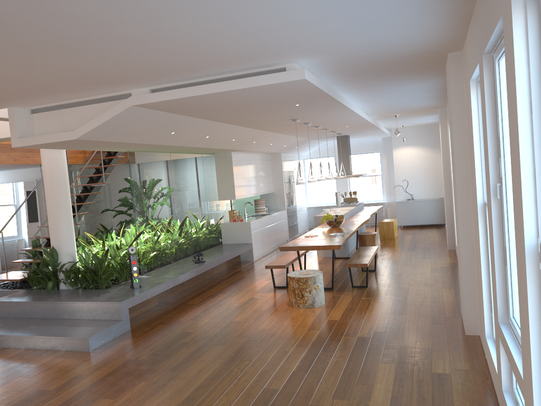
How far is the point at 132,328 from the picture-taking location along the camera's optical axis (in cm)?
571

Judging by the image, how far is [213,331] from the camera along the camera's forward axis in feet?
17.5

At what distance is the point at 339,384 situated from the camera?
12.3 ft

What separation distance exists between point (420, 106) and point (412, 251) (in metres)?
2.78

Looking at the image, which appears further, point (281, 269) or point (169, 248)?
point (281, 269)

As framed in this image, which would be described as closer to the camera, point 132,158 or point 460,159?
point 460,159

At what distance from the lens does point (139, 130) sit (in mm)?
5551

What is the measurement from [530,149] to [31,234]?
11.0 meters

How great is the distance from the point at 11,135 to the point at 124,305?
7.61 ft

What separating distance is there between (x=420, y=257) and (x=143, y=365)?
18.5 feet

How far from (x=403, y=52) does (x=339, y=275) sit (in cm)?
427

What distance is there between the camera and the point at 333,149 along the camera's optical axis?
553 inches

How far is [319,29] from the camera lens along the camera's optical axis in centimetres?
333

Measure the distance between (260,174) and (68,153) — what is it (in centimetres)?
422

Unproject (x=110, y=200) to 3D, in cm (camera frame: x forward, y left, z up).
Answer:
(1028, 352, 5)

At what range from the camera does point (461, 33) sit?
3.74 metres

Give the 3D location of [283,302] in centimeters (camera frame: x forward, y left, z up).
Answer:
(629, -18, -134)

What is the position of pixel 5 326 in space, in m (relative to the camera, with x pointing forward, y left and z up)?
(5.74, 3.25, -1.51)

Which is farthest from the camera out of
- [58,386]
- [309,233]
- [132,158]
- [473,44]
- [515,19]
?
[309,233]

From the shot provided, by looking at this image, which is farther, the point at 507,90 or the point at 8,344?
the point at 8,344

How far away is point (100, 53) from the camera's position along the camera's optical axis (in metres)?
3.43

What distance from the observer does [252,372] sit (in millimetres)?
4107

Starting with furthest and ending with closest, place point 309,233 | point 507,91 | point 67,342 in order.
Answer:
point 309,233 > point 67,342 > point 507,91
